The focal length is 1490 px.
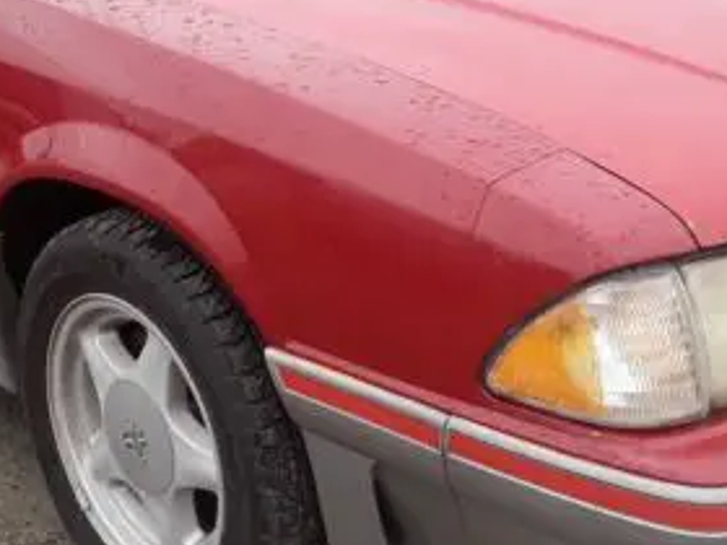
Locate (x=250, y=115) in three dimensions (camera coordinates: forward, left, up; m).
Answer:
(2.15, 0.16, 0.23)

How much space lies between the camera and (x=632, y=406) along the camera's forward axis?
5.95ft

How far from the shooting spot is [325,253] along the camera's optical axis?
2033 mm

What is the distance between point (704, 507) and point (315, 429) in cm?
60

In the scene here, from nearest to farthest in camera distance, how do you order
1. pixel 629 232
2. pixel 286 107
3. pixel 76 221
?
pixel 629 232 < pixel 286 107 < pixel 76 221

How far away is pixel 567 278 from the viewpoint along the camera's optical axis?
1796 mm

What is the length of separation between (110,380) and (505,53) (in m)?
0.91

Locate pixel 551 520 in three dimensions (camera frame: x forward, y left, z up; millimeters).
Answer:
(1841, -233, -306)

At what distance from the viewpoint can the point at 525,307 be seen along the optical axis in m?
1.84

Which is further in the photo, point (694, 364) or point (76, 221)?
point (76, 221)

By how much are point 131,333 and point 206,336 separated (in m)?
0.46

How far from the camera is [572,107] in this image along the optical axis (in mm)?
2019

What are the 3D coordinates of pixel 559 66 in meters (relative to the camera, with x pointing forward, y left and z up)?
(2.18, -0.29, 0.30)

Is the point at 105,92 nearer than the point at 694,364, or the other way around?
the point at 694,364

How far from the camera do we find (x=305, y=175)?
6.73 feet

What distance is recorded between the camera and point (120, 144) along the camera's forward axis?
234 centimetres

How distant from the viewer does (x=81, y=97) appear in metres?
2.41

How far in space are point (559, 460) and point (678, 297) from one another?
0.81 ft

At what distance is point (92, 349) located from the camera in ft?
8.57

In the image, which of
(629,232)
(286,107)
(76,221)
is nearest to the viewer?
(629,232)

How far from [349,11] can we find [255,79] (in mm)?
314

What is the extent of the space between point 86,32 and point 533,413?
3.45 ft

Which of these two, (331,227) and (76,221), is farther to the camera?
(76,221)
